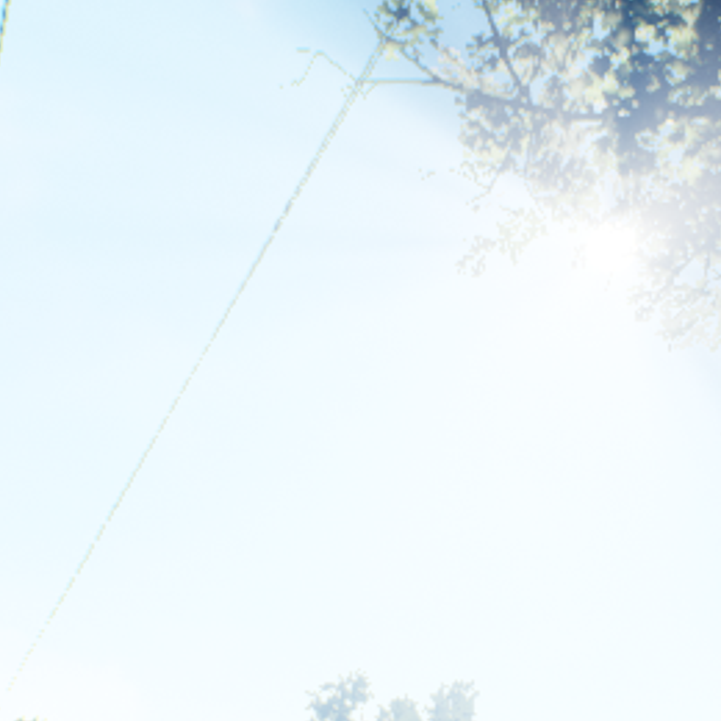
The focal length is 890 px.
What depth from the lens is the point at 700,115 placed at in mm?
11835

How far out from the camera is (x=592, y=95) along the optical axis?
12010 mm

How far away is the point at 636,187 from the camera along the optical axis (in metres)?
13.2

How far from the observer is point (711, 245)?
1511cm
